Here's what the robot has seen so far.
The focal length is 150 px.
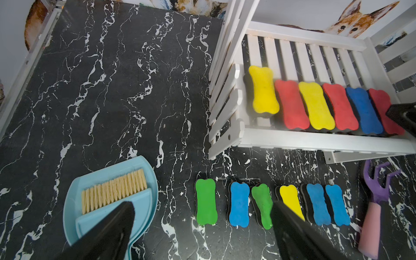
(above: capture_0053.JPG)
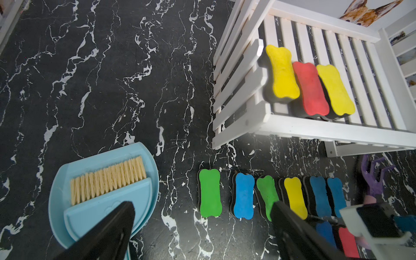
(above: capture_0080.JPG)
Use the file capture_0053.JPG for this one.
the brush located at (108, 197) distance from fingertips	23.7 cm.
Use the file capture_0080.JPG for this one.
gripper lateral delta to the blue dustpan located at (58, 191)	Left by 21.2 cm.
